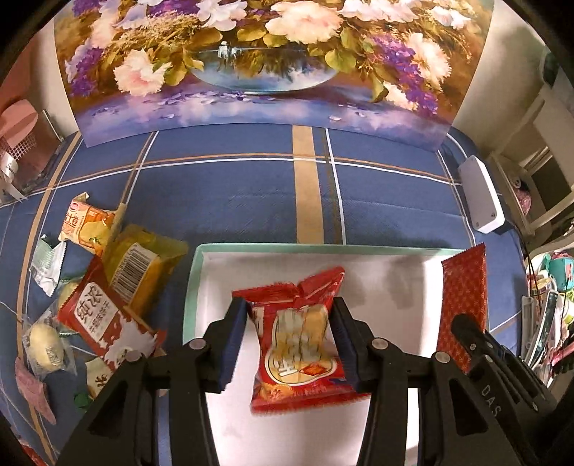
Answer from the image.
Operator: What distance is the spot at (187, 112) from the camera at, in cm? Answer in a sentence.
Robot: The z-distance from the camera to the spot at (187, 112) is 22.8 centimeters.
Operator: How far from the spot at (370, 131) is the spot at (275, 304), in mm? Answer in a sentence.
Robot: The distance separating the spot at (275, 304) and the spot at (370, 131) is roughly 272 millimeters.
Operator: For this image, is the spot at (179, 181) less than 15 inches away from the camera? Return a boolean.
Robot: true
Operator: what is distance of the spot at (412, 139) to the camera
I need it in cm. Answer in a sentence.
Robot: The camera is separated from the spot at (412, 139) by 26.3 centimeters.
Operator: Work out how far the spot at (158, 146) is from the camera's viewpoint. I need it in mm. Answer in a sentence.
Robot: Looking through the camera, the spot at (158, 146) is about 234 millimeters away.
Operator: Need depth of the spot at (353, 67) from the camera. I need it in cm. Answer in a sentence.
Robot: Measured from the camera, the spot at (353, 67) is 18.3 centimeters away.
